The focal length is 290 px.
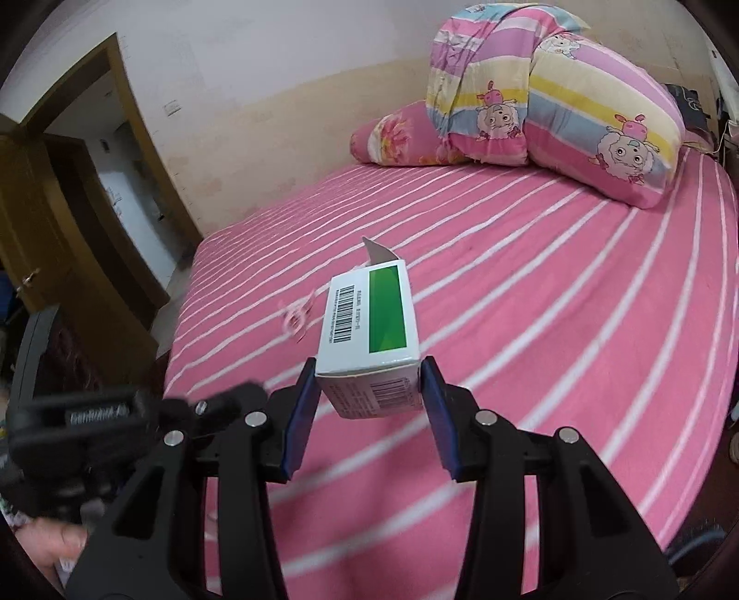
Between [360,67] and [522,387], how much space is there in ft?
6.274

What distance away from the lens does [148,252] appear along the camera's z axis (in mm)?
2389

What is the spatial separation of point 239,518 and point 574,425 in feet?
0.699

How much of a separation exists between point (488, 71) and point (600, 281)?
1.462 feet

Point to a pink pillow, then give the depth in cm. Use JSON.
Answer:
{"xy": [397, 138], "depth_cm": 82.5}

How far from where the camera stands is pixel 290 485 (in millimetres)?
192

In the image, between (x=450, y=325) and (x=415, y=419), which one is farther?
(x=450, y=325)

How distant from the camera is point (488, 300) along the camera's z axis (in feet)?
0.949

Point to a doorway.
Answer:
[115, 161]

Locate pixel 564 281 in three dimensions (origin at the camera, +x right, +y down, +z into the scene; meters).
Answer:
(0.217, -0.016, 0.266)

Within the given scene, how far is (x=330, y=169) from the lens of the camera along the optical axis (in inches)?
61.87

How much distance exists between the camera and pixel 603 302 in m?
0.219

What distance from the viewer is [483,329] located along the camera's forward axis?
0.859 ft

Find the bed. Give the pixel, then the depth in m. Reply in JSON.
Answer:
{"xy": [554, 323], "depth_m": 0.231}

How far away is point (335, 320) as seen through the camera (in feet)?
0.407

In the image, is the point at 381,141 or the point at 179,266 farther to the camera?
the point at 179,266

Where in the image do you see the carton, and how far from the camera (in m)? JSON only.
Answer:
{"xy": [368, 319], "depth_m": 0.120}

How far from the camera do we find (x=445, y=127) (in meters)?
0.566

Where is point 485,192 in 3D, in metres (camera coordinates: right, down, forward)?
(0.228, -0.207, 0.509)

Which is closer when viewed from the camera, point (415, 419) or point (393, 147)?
point (415, 419)

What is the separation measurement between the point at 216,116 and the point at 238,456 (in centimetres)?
168.1
